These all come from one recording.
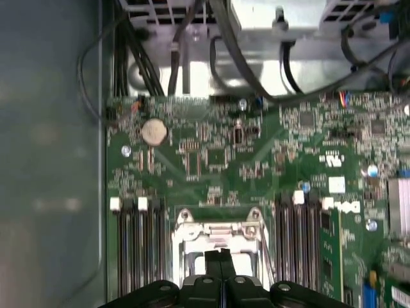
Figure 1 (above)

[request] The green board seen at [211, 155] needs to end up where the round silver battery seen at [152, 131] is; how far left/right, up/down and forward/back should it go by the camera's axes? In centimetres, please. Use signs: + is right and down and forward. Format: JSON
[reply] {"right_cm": -4.6, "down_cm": -1.8, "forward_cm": -0.5}
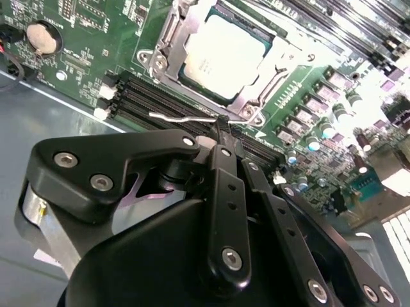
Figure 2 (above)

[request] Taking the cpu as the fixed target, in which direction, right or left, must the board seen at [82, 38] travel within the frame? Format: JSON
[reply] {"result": "right"}
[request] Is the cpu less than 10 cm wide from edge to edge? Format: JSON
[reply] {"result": true}
